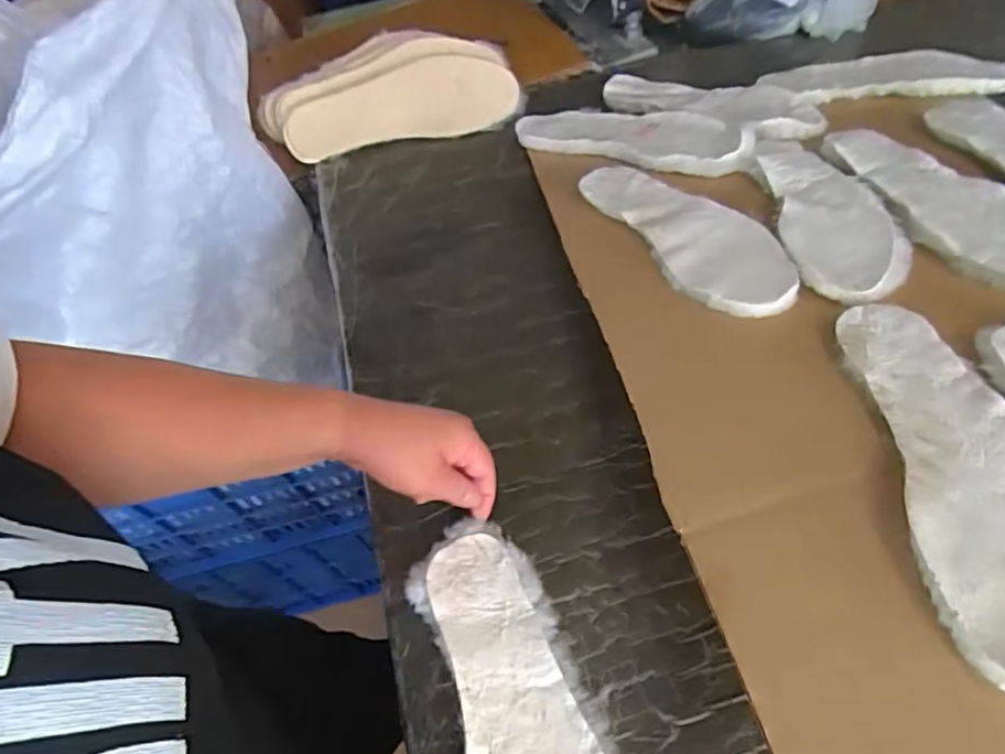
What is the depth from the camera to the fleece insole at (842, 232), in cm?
58.8
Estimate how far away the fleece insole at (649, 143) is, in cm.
72.1
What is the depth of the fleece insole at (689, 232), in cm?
59.3
